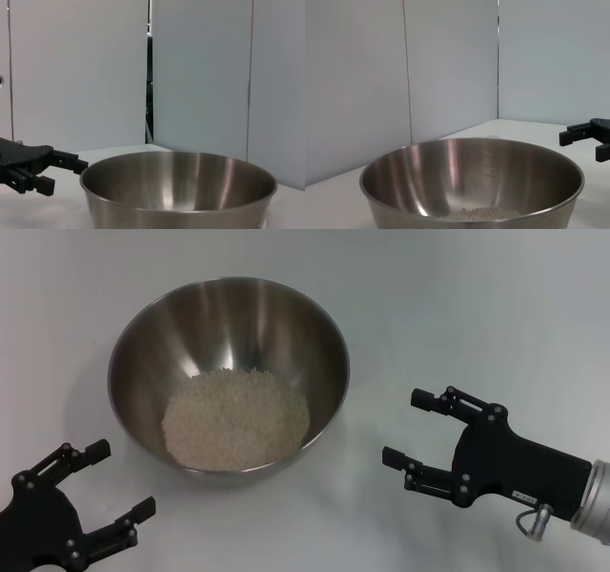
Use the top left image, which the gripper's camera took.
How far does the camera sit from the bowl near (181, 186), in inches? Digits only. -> 17.0
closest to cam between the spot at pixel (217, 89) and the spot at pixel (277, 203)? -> spot at pixel (277, 203)
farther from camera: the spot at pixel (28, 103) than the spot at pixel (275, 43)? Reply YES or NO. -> YES
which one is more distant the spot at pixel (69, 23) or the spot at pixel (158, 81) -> spot at pixel (158, 81)
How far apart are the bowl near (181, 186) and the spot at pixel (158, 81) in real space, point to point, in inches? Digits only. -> 22.6
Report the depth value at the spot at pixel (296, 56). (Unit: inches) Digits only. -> 21.9
